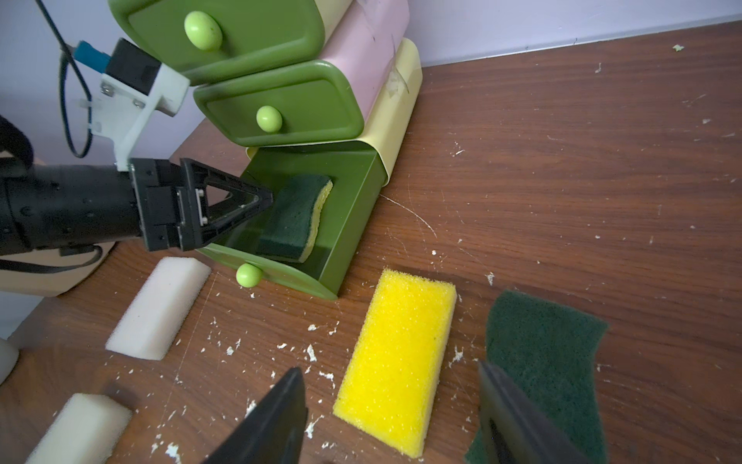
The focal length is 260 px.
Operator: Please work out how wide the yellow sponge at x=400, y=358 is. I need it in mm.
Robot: roughly 72 mm
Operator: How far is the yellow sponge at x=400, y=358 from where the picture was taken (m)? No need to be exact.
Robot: roughly 0.21 m
